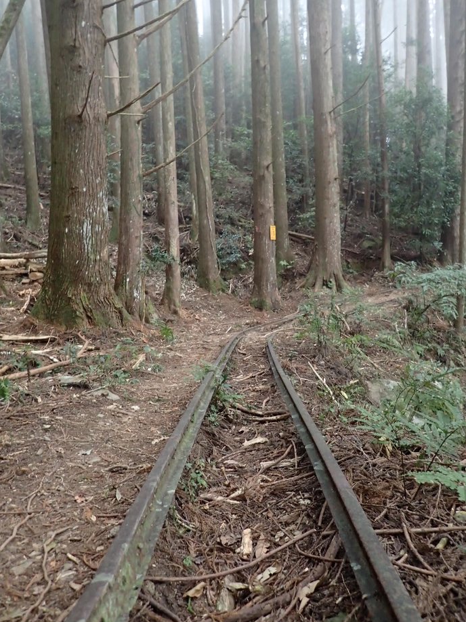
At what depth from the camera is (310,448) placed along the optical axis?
330 cm

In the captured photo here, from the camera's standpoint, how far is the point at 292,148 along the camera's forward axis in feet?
75.3

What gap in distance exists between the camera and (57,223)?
7.05 m

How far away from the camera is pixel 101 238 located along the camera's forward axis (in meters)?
7.33

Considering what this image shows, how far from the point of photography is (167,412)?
4588 millimetres

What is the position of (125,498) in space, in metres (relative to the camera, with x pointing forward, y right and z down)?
(2.81, -0.65, 1.14)

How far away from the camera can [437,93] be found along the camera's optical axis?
1953cm

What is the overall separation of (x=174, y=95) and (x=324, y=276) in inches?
605

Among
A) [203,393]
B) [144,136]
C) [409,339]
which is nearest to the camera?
[203,393]

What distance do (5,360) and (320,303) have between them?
20.9 feet

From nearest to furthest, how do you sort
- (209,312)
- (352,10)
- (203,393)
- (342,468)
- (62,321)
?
1. (342,468)
2. (203,393)
3. (62,321)
4. (209,312)
5. (352,10)

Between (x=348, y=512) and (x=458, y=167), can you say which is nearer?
(x=348, y=512)

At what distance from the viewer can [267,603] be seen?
196 cm

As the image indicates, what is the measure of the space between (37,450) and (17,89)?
93.7ft

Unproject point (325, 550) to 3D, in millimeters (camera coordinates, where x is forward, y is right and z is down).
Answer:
(2241, 453, 1173)

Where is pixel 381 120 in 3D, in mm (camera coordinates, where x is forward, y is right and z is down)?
(18623, 5898, -7523)

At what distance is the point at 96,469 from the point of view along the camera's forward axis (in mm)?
3285

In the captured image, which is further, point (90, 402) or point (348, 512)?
point (90, 402)

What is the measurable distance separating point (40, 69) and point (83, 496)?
2855cm

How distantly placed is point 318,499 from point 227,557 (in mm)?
696

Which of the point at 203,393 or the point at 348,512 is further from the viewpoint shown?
the point at 203,393

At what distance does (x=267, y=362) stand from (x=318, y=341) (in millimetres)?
811

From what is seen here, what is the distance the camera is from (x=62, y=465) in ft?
11.0
